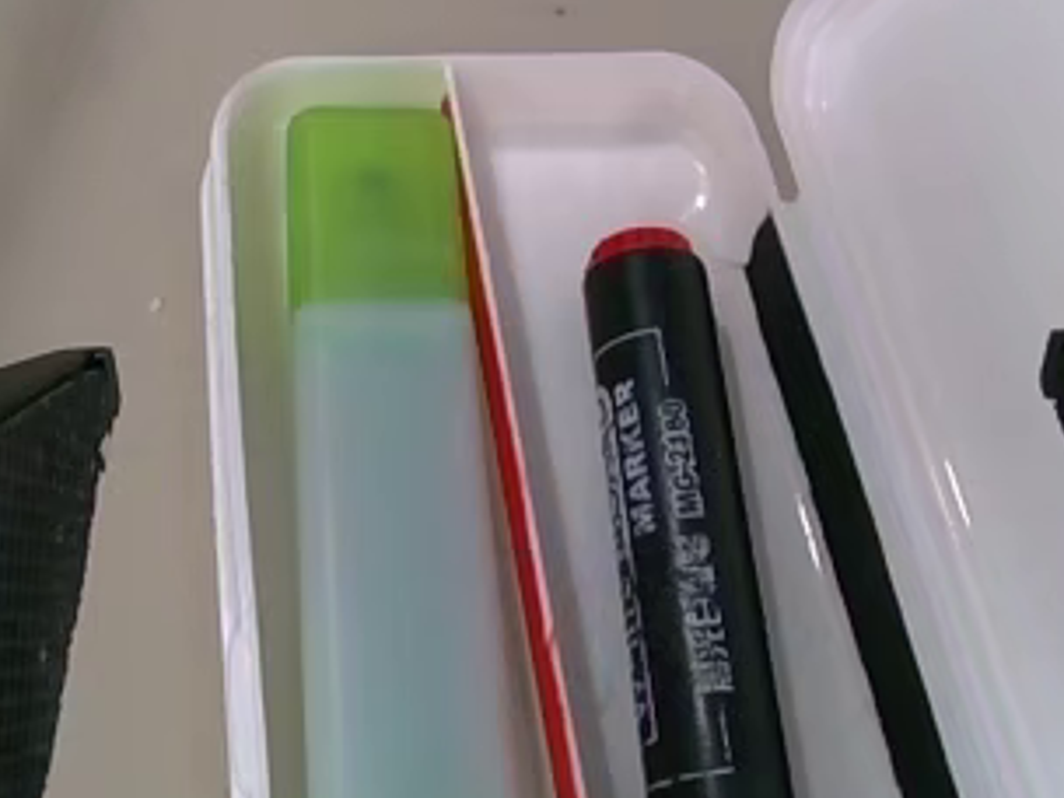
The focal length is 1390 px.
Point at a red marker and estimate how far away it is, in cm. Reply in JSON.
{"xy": [684, 768], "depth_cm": 17.3}
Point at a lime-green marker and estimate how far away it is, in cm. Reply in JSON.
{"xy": [376, 519], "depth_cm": 18.9}
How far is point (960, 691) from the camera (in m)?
0.19
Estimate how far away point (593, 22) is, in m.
0.27
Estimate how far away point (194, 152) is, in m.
0.24
